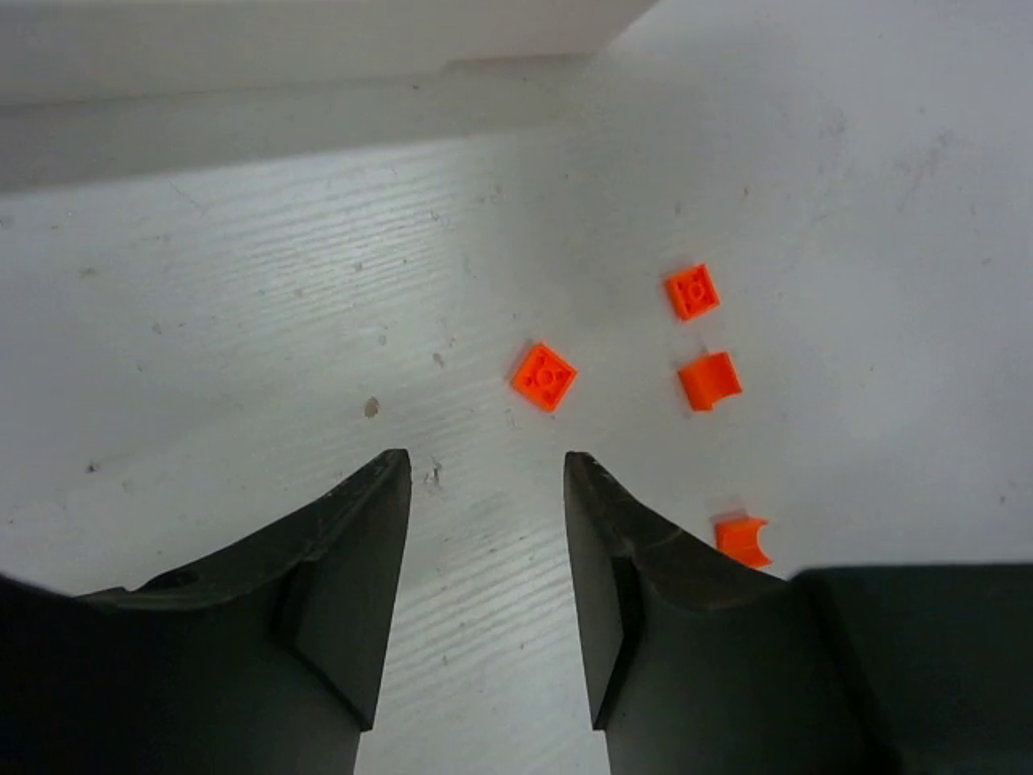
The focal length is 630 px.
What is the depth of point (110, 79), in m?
0.148
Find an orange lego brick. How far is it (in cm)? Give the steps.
Location: (543, 380)
Opposite edges: (522, 363), (565, 391)
Apparent span = sqrt((565 - 522)^2 + (391 - 363)^2) = 51 px
Physical span ≈ 1.7 cm
Distance from the camera = focal length * physical span / apparent span = 630 * 1.7 / 51 = 21.0 cm
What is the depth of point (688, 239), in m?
0.226
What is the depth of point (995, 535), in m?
0.283
